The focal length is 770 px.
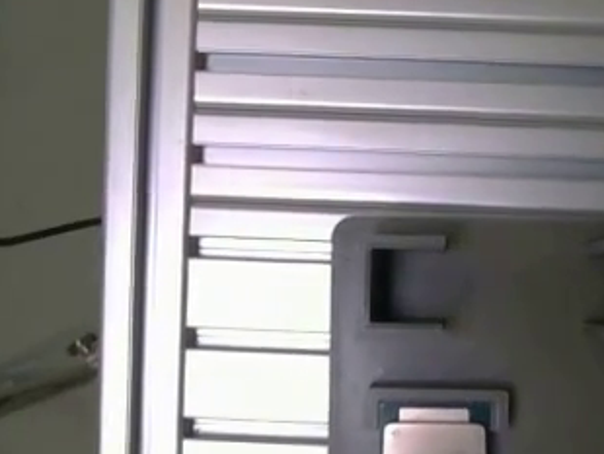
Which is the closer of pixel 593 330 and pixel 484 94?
pixel 593 330

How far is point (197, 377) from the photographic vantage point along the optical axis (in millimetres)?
342

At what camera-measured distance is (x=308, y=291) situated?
33.6cm

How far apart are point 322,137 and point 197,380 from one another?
0.119 meters

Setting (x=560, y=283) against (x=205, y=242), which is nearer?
(x=560, y=283)

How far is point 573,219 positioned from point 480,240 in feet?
0.138

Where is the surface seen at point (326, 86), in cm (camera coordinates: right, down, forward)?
(1.1, -6.0, 33.9)

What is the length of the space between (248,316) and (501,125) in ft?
0.449

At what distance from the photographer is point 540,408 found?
0.310m

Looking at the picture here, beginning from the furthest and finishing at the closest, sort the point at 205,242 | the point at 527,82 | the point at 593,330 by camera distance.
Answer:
the point at 205,242 > the point at 527,82 > the point at 593,330

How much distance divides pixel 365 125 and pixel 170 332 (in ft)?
0.404

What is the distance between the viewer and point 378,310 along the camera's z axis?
309 mm

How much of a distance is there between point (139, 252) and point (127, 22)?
0.324 feet

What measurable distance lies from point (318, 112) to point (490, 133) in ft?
0.244

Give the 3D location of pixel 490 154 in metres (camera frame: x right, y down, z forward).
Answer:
(0.081, -0.031, 0.326)

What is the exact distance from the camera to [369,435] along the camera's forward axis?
320 mm

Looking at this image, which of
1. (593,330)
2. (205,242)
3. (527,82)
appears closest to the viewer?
(593,330)

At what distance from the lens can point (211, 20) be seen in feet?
1.142

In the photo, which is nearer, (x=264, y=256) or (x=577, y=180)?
(x=577, y=180)

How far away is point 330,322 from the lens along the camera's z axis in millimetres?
328

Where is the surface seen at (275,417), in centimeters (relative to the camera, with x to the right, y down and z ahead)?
(-1.1, 8.3, 33.6)

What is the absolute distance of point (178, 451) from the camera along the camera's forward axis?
0.342 meters

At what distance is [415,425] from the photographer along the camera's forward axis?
0.998 ft
